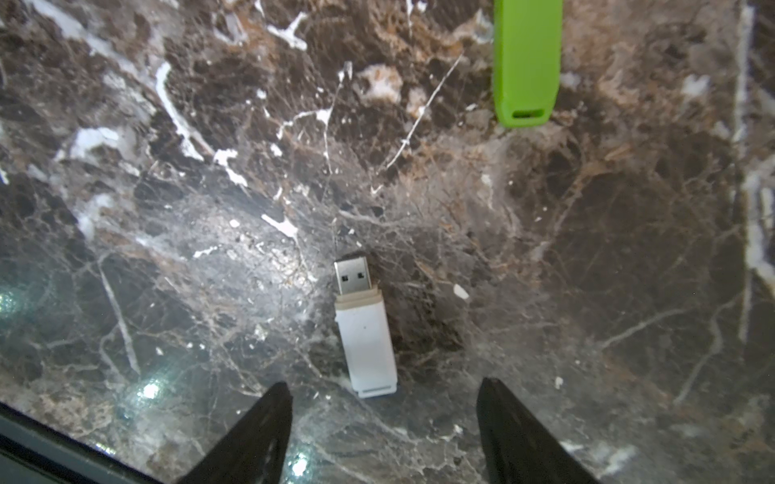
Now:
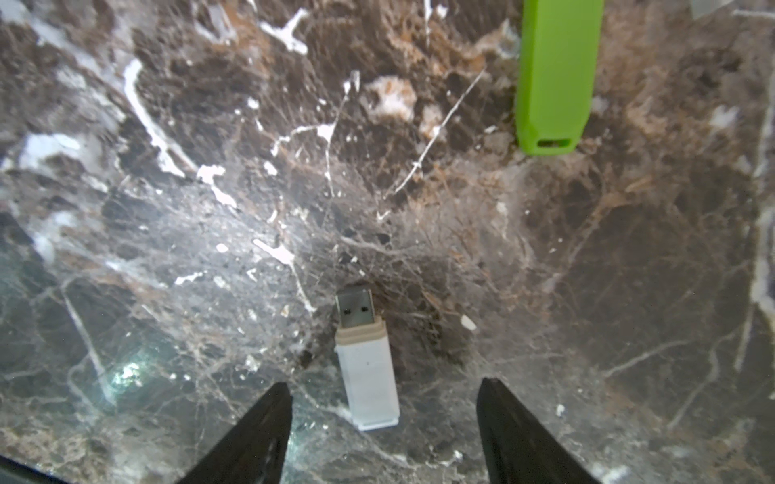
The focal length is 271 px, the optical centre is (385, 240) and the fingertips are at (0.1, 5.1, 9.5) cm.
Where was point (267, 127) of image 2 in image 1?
[273, 114]
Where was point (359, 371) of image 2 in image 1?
[357, 336]
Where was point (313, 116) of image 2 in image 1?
[313, 102]
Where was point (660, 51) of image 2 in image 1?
[625, 28]
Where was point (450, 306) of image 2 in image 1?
[442, 276]
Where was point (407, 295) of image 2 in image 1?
[401, 265]
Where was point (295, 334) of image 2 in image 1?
[299, 303]
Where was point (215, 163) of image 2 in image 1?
[229, 147]
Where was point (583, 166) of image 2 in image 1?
[562, 137]
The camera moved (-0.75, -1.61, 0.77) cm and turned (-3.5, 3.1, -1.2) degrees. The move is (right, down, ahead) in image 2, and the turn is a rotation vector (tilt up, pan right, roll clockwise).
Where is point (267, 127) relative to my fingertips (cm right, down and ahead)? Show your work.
In image 1: (273, 114)
Lens distortion: small
Corrected for the turn = (273, 114) rotated by (3.5, -3.1, 1.2) degrees = (255, 87)
Disparity in y = 87 - 127 = -40 px
Pixels from centre = 87 - 240 = -153 px
Depth = (focal length * move down - pixels from centre * move ahead) / disparity = (271 * (-1.61) - (-153) * 0.77) / (-40) = (-436.31 - (-117.81)) / (-40) = -318.5 / (-40) = 8.0 cm
Right of the camera ≈ -3.5 cm
Down from the camera ≈ -3.1 cm
Offset = (right, down, depth) - fingertips = (-3.5, -3.1, 8.0) - (0.1, 5.1, 9.5) = (-3.6, -8.2, -1.5) cm
Between the fingers? no
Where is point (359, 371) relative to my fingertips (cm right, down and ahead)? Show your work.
In image 1: (357, 336)
Lens distortion: small
Corrected for the turn = (357, 336) rotated by (3.5, -3.1, 1.2) degrees = (341, 318)
Disparity in y = 318 - 371 = -53 px
Pixels from centre = 318 - 240 = 78 px
Depth = (focal length * move down - pixels from centre * move ahead) / disparity = (271 * (-1.61) - 78 * 0.77) / (-53) = (-436.31 - 60.06) / (-53) = -496.37 / (-53) = 9.4 cm
Right of the camera ≈ -0.9 cm
Down from the camera ≈ 4.2 cm
Offset = (right, down, depth) - fingertips = (-0.9, 4.2, 9.4) - (0.1, 5.1, 9.5) = (-1.0, -0.9, -0.1) cm
Between the fingers? yes
